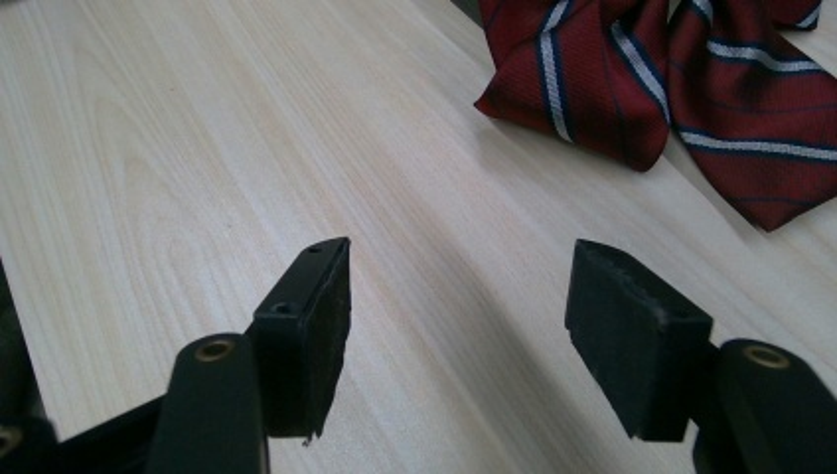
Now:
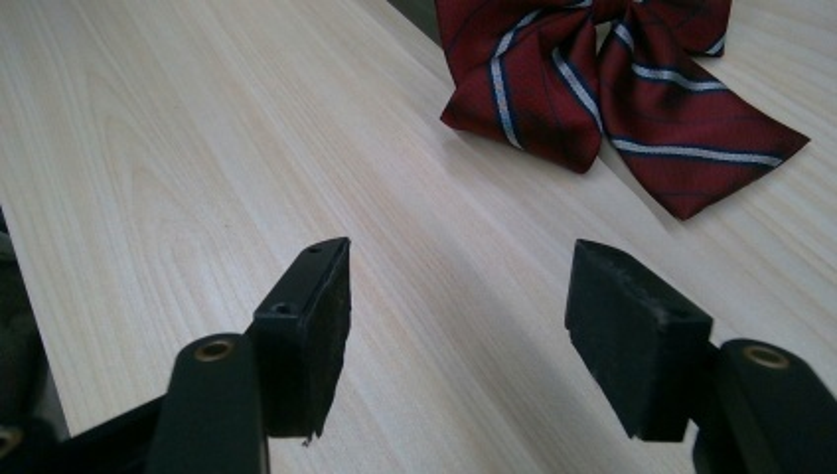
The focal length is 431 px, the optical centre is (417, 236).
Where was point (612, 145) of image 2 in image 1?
[680, 138]
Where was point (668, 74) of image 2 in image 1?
[751, 52]
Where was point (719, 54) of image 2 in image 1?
[812, 27]
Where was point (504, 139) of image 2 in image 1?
[551, 130]
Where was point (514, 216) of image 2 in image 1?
[560, 221]
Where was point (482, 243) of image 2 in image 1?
[522, 253]
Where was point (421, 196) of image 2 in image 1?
[451, 195]
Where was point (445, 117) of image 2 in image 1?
[480, 103]
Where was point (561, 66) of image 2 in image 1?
[623, 42]
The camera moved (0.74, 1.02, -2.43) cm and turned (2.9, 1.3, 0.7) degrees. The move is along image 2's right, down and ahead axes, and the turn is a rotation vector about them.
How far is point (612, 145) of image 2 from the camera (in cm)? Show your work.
Same point in image 1: (680, 138)
Lens distortion: small
Without the rotation = (680, 138) rotated by (-2.9, -1.3, -0.7) degrees = (663, 159)
Parallax in x = 663 − 612 = 51 px
Pixels from centre = 663 − 417 = 246 px
Depth = (focal length × move right − pixels from centre × move ahead) ÷ parallax = (431 × 0.74 − 246 × (-2.43)) ÷ 51 = (318.94 − (-597.78)) ÷ 51 = 916.72 ÷ 51 = 18.0 cm
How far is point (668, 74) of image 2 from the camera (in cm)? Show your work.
Same point in image 1: (751, 52)
Lens distortion: small
Without the rotation = (751, 52) rotated by (-2.9, -1.3, -0.7) degrees = (727, 76)
Parallax in x = 727 − 668 = 59 px
Pixels from centre = 727 − 417 = 310 px
Depth = (focal length × move right − pixels from centre × move ahead) ÷ parallax = (431 × 0.74 − 310 × (-2.43)) ÷ 59 = (318.94 − (-753.3)) ÷ 59 = 1072.24 ÷ 59 = 18.2 cm
